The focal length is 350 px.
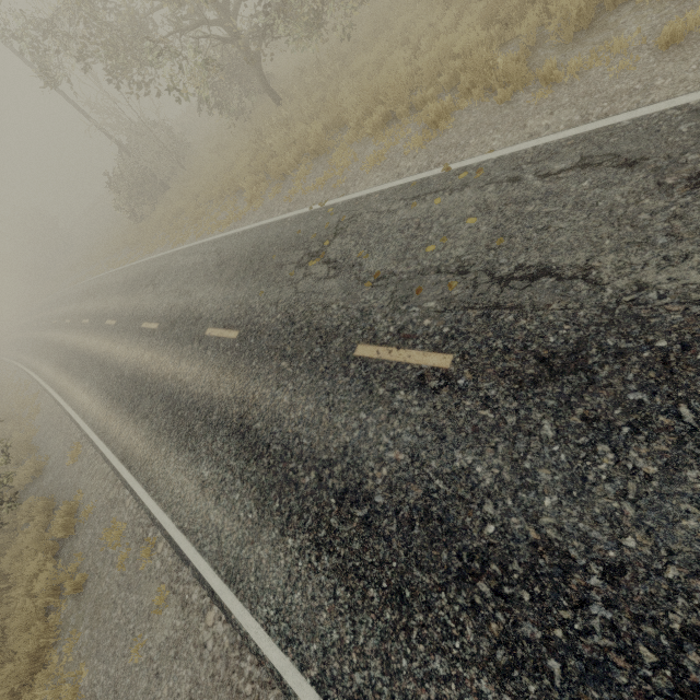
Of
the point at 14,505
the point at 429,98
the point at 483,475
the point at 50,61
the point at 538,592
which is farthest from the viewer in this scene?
the point at 50,61

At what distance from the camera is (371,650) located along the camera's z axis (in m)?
3.22

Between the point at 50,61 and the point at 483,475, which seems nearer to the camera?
the point at 483,475

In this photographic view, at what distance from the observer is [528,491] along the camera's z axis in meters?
3.01

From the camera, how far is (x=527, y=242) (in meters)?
4.22

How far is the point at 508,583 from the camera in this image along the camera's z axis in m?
2.82

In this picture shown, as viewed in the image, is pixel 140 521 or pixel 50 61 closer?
pixel 140 521

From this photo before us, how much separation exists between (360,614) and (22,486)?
14629 millimetres

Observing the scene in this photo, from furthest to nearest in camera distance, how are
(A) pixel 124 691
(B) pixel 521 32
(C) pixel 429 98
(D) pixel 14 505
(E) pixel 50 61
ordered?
(E) pixel 50 61 → (D) pixel 14 505 → (C) pixel 429 98 → (B) pixel 521 32 → (A) pixel 124 691

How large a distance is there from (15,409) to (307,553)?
23802mm

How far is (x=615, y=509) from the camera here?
2.62m

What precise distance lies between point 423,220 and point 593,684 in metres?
5.45

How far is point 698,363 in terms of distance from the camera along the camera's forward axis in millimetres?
2723

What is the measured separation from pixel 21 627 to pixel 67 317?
20.6 meters

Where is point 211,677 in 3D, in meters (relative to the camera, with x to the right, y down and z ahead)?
(-1.70, 4.03, 4.31)

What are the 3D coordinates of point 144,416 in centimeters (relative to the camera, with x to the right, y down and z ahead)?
(-499, 161, 851)

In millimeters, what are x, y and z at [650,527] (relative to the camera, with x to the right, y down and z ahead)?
(2118, 1254, 2469)

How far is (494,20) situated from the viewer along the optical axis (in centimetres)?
780

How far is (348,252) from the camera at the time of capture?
6492 millimetres

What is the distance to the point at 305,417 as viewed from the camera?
5.07 m

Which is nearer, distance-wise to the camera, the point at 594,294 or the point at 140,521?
the point at 594,294

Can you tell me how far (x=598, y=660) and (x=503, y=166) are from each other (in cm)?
561

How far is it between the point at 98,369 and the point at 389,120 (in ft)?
41.4
